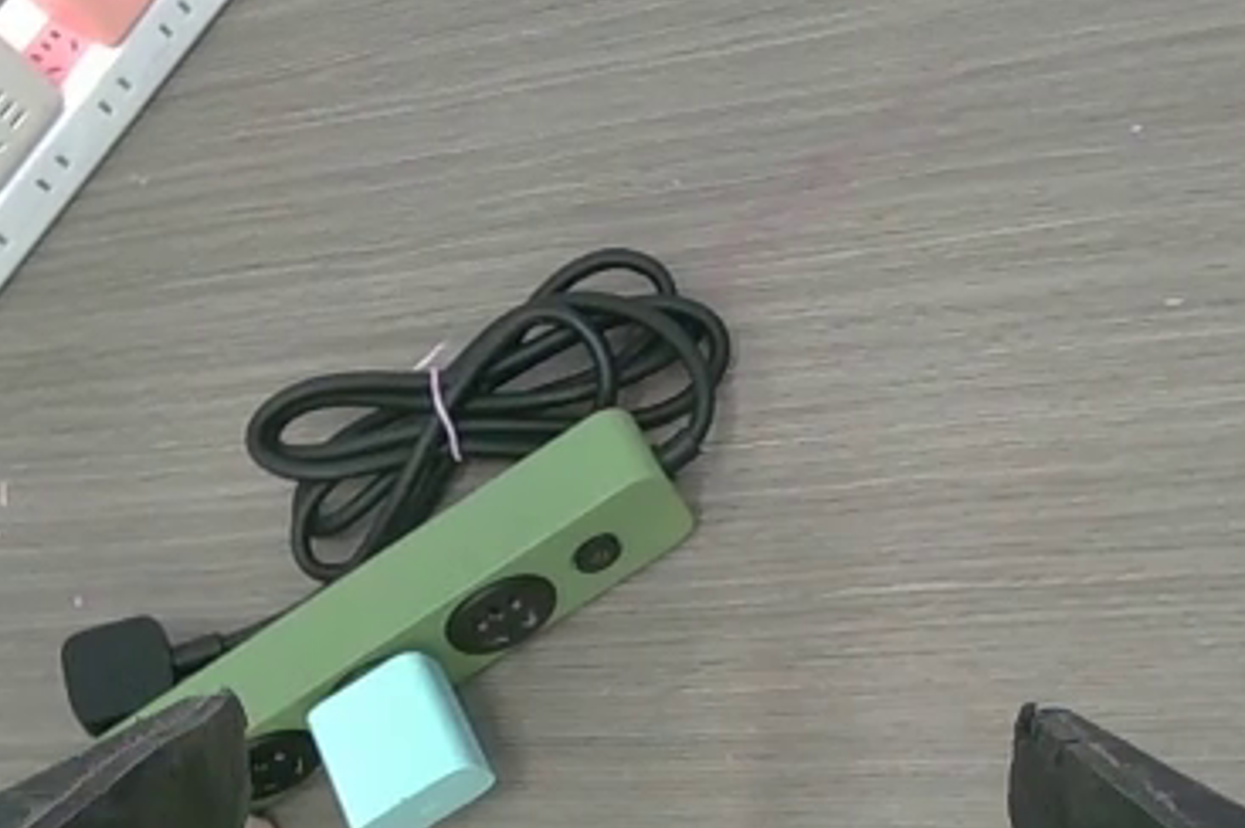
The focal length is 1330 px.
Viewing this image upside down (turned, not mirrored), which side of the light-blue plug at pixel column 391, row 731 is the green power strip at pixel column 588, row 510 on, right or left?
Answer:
Left.
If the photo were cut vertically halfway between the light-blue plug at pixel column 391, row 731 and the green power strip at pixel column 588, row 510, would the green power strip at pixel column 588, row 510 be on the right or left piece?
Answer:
Right.
